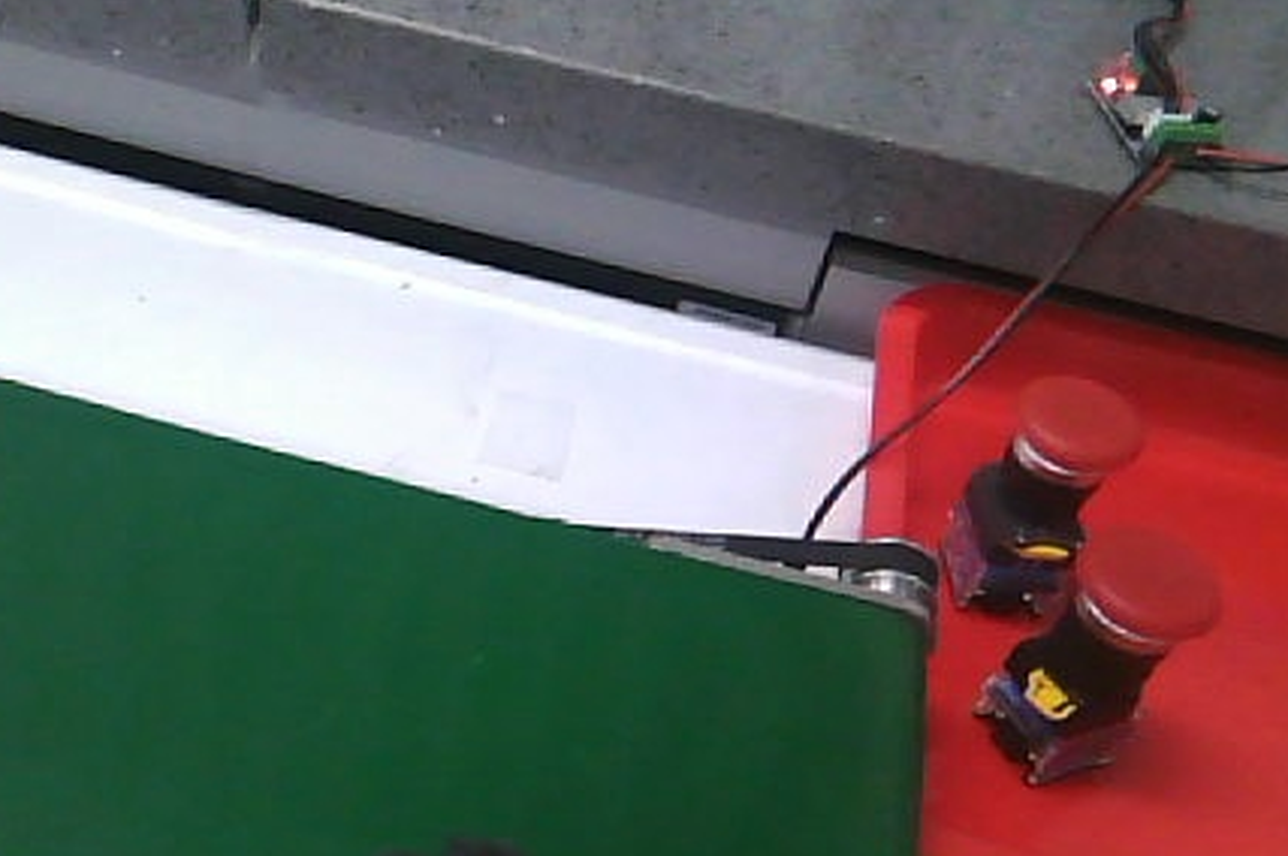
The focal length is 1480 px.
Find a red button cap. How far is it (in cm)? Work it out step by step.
Pixel: (1147, 589)
Endpoints: (1078, 589), (1217, 589)
Apparent size = 1217 - 1078 = 139 px
Actual size: about 3.5 cm
Distance = focal length * actual size / apparent size = 1480 * 3.5 / 139 = 37.3 cm
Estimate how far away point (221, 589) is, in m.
0.370
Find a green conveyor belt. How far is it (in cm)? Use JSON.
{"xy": [110, 670], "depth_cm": 35.0}
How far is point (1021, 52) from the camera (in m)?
0.539
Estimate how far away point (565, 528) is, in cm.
39.3
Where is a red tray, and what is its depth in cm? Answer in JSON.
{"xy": [1241, 830], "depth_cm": 43.2}
